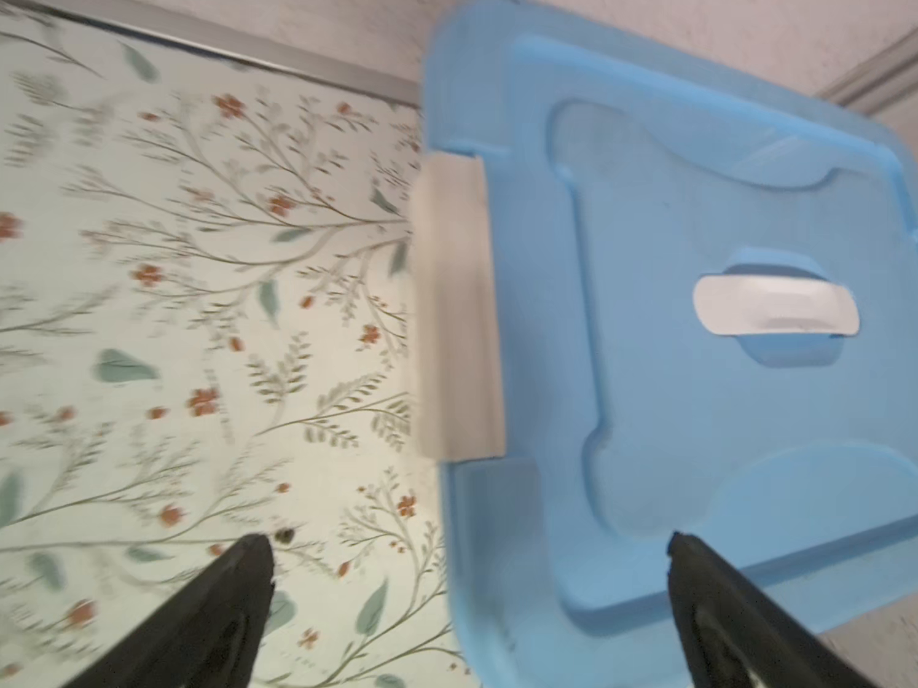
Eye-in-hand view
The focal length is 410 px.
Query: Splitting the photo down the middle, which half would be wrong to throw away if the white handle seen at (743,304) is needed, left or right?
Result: right
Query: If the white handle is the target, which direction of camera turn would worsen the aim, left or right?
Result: left
